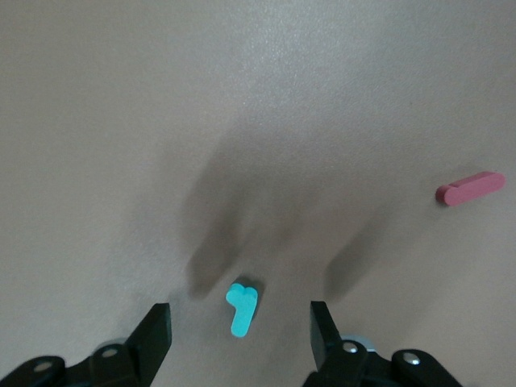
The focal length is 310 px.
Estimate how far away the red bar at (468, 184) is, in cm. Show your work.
Real size ≈ 1.0 cm
Endpoints: (466, 177), (473, 198)
Size in the image = sqrt((473 - 466)^2 + (198 - 177)^2) = 22 px
Depth = focal length * real size / size in the image = 310 * 1.0 / 22 = 14.1 cm
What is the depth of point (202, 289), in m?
0.17
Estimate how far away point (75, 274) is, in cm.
16.8
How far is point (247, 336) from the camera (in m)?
0.17
